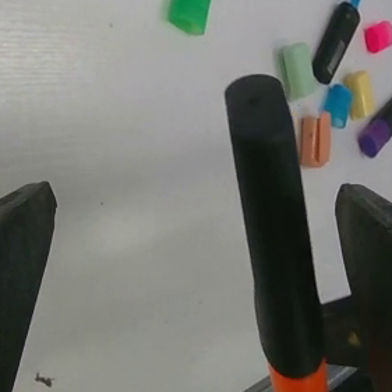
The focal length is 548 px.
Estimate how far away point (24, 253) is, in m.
0.13
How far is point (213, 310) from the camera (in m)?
0.37
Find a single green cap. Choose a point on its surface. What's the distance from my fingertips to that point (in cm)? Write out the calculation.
Where the fingertips would meet: at (194, 194), depth ≈ 14.9 cm
Single green cap: at (189, 3), depth ≈ 33.3 cm
Ahead = object depth − fingertip depth = 33.3 − 14.9 = 18.4 cm
Right of the fingertips ≈ -1.1 cm
Down from the fingertips ≈ -9.6 cm
Distance = √(ahead² + right² + down²) = √(18.4² + (-1.1)² + (-9.6)²) = 20.8 cm
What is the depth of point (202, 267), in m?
0.36
